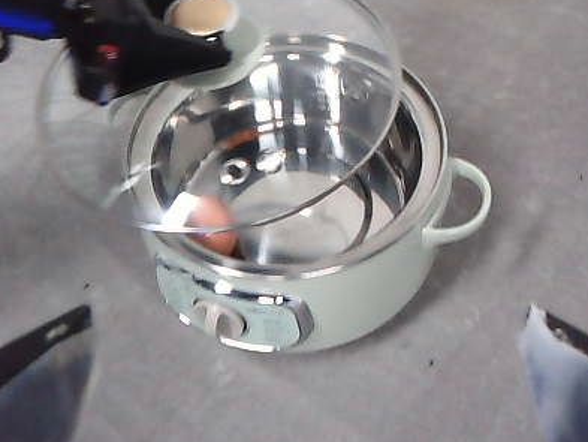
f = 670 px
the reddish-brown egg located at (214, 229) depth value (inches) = 18.8
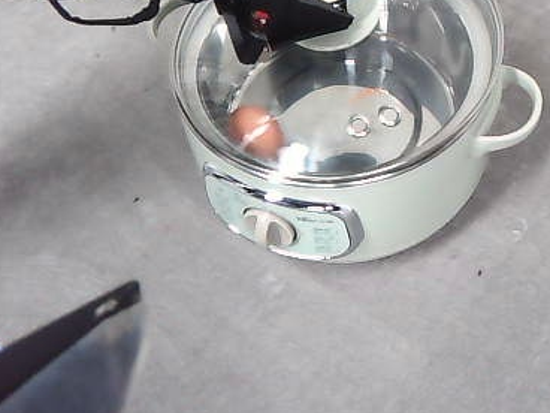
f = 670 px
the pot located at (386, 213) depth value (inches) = 18.1
